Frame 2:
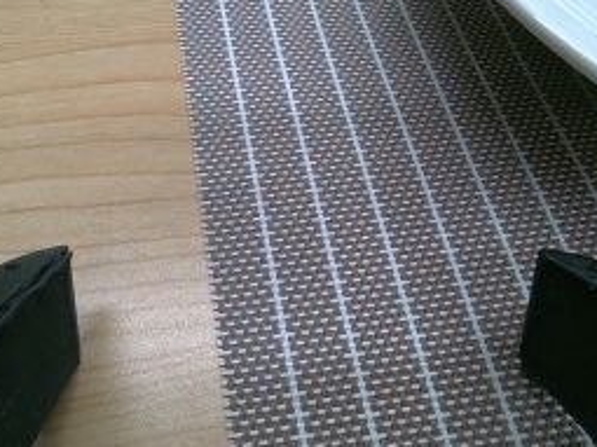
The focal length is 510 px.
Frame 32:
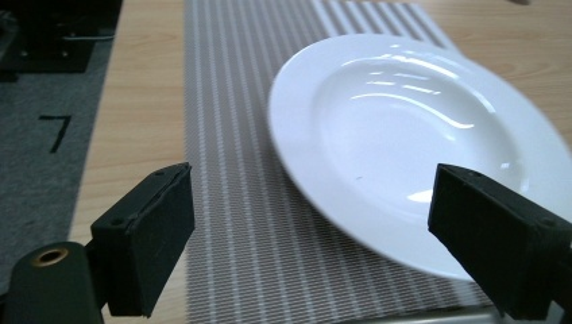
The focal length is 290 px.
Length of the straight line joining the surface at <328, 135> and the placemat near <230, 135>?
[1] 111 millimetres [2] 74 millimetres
[2]
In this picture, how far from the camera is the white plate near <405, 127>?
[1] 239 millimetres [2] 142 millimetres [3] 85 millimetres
[1]
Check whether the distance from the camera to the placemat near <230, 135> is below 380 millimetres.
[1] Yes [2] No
[1]
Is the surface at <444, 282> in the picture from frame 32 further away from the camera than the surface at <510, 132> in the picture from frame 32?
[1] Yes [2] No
[2]
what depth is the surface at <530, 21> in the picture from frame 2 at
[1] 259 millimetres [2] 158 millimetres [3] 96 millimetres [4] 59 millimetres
[3]
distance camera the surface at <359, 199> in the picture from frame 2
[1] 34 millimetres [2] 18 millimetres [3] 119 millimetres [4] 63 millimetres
[3]
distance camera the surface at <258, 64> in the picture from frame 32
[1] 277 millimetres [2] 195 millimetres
[1]
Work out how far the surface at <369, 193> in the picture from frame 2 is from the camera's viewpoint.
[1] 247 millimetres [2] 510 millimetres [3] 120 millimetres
[3]
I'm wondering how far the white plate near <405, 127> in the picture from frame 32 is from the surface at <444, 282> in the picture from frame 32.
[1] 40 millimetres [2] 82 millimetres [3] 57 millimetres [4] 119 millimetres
[4]
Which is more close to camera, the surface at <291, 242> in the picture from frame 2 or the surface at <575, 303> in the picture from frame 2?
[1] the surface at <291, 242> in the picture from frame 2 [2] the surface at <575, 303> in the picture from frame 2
[2]
